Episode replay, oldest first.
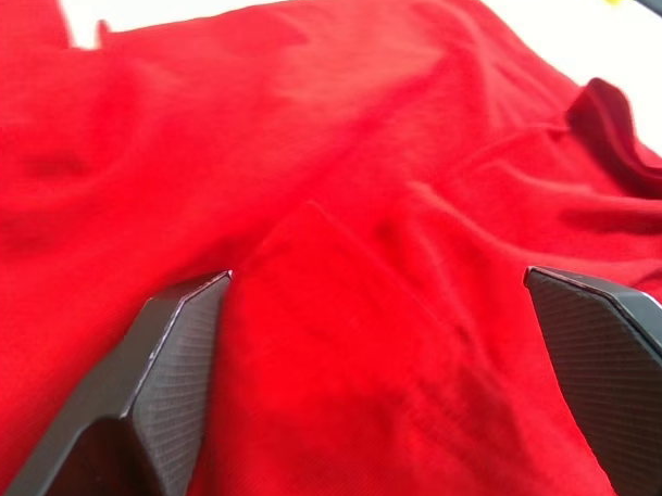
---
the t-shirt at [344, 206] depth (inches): 4.6
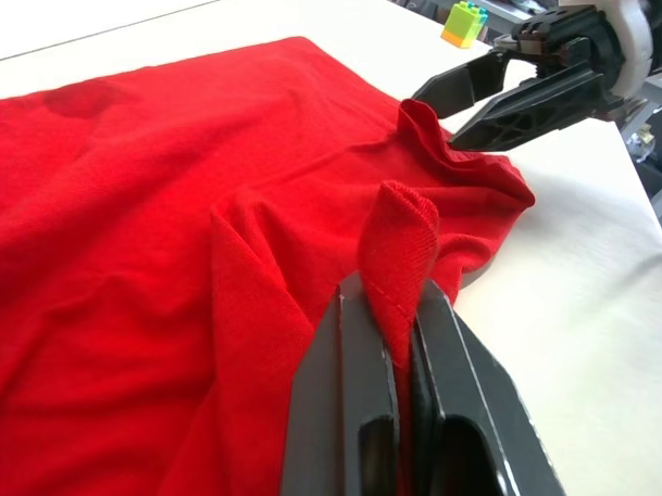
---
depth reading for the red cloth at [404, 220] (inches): 2.9
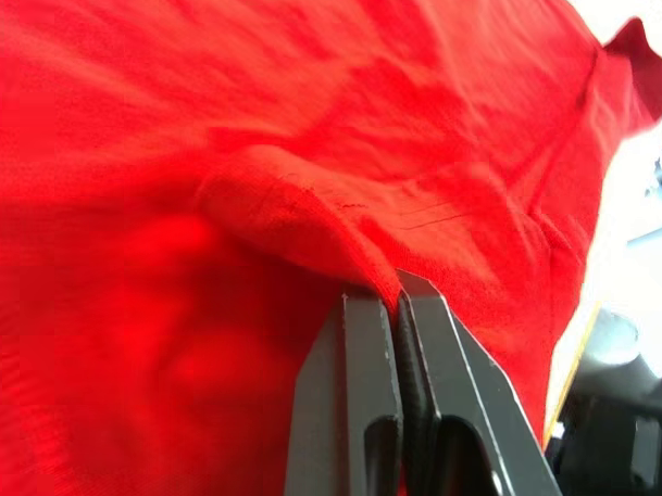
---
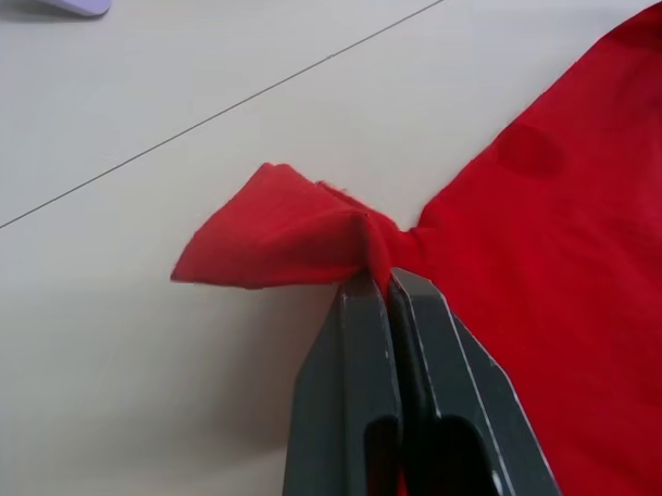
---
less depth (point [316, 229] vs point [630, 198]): point [316, 229]
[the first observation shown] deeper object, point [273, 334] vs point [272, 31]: point [272, 31]
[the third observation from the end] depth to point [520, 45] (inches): 9.4
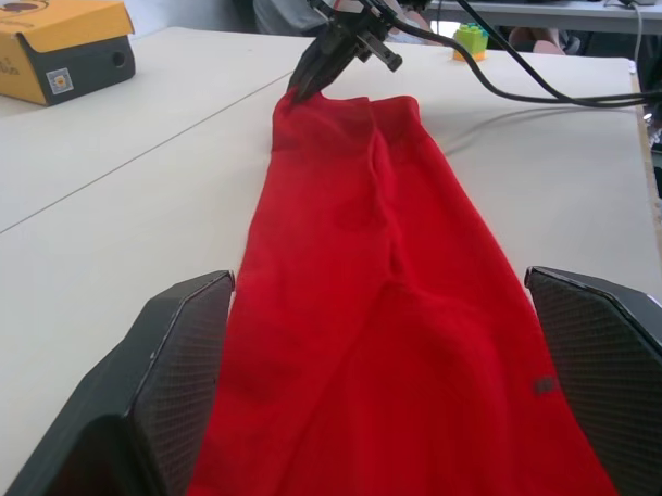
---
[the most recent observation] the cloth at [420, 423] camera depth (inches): 6.3
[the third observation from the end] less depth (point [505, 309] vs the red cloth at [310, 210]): red cloth at [310, 210]
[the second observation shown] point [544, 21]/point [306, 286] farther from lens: point [544, 21]
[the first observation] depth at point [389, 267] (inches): 4.4
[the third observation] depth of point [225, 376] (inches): 3.5
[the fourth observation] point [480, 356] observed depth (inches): 2.5
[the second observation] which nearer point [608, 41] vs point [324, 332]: point [324, 332]
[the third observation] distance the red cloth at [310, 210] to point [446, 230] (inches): 2.8
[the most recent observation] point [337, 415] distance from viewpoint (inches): 6.4
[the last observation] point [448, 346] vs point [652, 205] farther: point [652, 205]
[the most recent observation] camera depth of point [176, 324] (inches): 2.7
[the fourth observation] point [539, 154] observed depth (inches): 7.4
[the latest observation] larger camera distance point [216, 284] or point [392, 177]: point [392, 177]
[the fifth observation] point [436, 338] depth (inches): 7.3
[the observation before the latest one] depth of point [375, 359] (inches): 2.4
